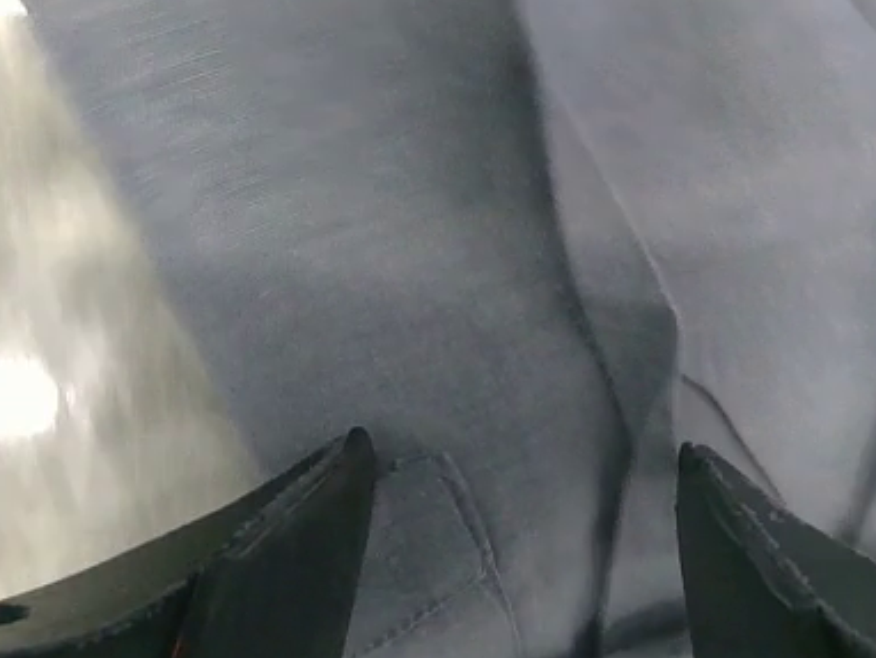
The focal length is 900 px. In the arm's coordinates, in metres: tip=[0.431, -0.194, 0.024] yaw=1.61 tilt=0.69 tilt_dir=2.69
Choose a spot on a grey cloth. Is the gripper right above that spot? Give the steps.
Grey cloth: pixel (828, 138)
Spot straight below the gripper: (509, 448)
Error right in the image ≈ 0.054 m
Error up in the image ≈ 0.051 m
Image right, in the arm's axes = (cos(yaw), sin(yaw)) = (cos(1.61), sin(1.61)) = (-0.039, 0.999)
Image up, in the arm's axes = (-sin(yaw), cos(yaw)) = (-0.999, -0.039)
Move = error right * image right + error up * image up = 0.054 * (-0.039, 0.999) + 0.051 * (-0.999, -0.039) = (-0.053, 0.052) m
New position = tip + move = (0.431, -0.194) + (-0.053, 0.052) = (0.378, -0.142) m
Length of the move = sqrt((-0.053)^2 + 0.052^2) = 0.074 m
Lined up (within 0.02 m)? 0.074 >= 0.02, so no
